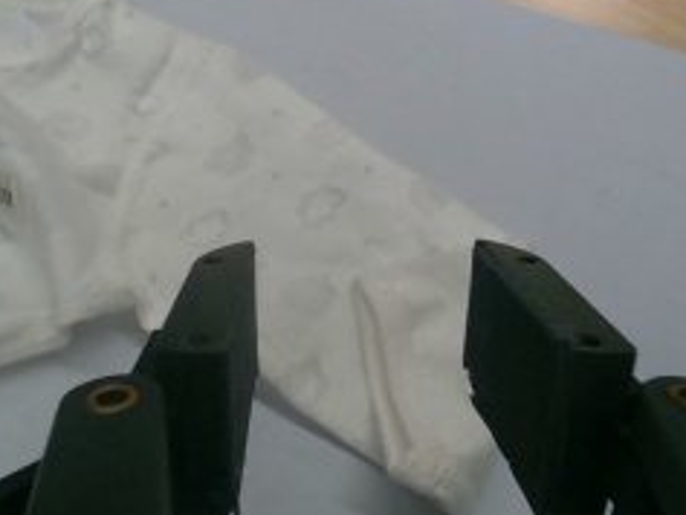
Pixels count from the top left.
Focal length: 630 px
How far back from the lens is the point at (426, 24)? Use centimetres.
~28.8 centimetres
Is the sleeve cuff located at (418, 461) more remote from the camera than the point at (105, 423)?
yes
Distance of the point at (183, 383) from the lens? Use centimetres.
~7.3 centimetres
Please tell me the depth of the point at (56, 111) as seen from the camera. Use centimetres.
~23.6 centimetres
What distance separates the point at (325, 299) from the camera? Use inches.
~7.9 inches
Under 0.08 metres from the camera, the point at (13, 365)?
no
